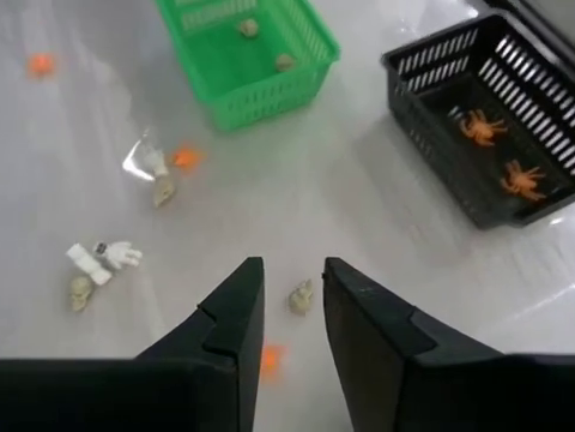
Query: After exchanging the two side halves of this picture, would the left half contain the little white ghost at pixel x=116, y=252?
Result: no
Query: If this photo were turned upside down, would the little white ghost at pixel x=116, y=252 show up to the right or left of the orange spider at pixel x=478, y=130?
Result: right
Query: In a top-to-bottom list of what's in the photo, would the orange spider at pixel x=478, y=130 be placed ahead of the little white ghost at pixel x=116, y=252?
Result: yes
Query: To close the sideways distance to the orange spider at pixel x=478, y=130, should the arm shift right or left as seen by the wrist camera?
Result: right
